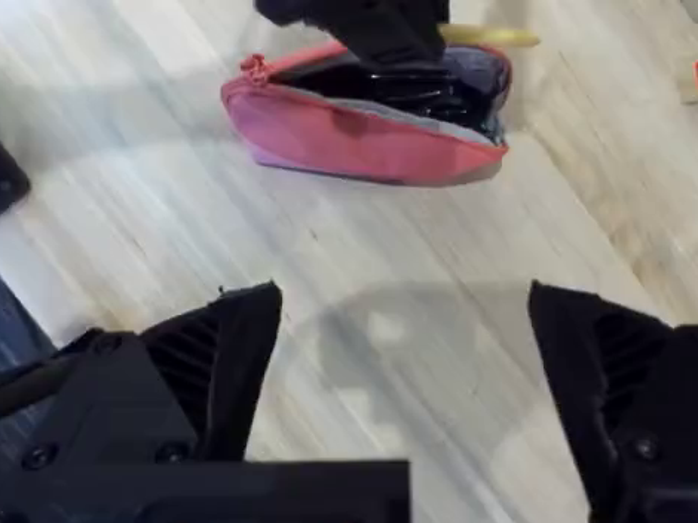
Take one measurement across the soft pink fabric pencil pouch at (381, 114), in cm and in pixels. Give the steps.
Real size ≈ 21.7 cm
Edge pixels: (227, 111), (496, 117)
Apparent size = √((496 − 227)² + (117 − 111)²) = 269 px
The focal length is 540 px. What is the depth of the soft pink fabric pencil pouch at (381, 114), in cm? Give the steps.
Distance = focal length × real size ÷ apparent size = 540 × 21.7 ÷ 269 = 43.6 cm
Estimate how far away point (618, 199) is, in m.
0.495
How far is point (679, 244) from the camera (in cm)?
49.8
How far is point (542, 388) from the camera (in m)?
0.494
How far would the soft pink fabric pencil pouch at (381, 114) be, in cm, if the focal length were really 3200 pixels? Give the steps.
Distance = focal length × real size ÷ apparent size = 3200 × 21.7 ÷ 269 = 258.1 cm
